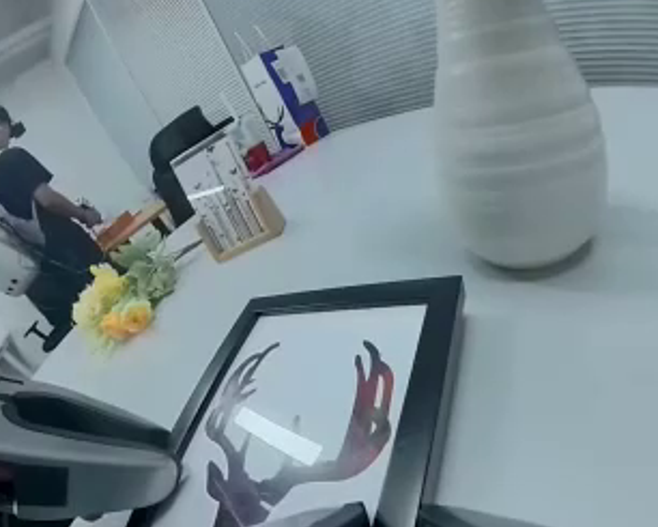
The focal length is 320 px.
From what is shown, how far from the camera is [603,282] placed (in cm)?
14.7

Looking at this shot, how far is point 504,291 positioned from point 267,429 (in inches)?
6.10

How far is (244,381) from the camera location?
0.582ft

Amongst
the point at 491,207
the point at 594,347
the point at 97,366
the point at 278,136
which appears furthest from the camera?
the point at 278,136

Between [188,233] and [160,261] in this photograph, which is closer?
[160,261]

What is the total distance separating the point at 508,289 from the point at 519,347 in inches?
1.84

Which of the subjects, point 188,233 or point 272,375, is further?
point 188,233

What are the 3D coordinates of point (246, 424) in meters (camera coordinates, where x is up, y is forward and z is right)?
(-0.080, 0.153, -0.045)

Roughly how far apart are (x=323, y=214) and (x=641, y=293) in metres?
0.349

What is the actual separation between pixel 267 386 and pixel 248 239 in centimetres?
30.5

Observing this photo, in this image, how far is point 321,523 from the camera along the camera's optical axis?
0.260 feet

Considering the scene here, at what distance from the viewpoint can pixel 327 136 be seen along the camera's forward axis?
97.8 centimetres

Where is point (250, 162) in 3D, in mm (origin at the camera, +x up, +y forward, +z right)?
(272, 902, -211)

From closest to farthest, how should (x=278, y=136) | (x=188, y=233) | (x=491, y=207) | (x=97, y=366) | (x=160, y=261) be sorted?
(x=491, y=207) < (x=97, y=366) < (x=160, y=261) < (x=188, y=233) < (x=278, y=136)

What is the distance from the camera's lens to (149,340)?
0.371 m

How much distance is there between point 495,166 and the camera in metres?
0.148

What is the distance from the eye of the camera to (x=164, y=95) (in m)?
2.290

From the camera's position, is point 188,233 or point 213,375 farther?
point 188,233

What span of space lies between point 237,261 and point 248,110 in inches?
69.32

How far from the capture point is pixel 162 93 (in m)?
2.290

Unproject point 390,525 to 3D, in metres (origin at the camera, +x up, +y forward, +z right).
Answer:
(-0.093, 0.090, 0.019)

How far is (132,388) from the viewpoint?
0.987 ft

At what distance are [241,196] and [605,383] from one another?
42.2cm
